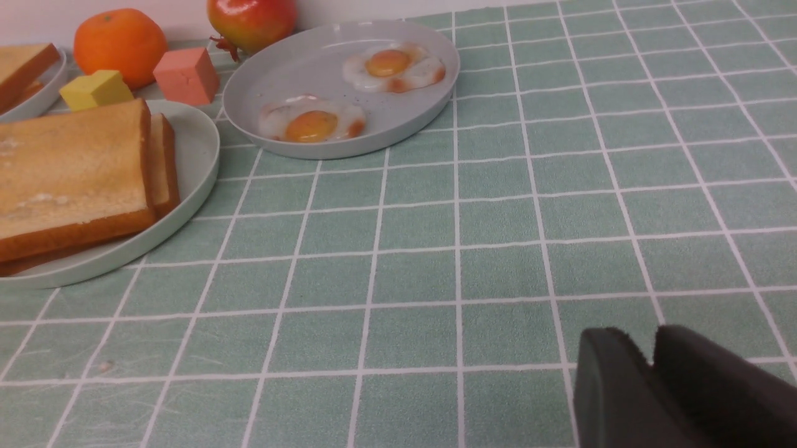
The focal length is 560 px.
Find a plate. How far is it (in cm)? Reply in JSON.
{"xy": [294, 69], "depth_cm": 50.0}
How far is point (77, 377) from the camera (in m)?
0.29
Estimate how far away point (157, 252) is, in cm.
35.3
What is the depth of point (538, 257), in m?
0.31
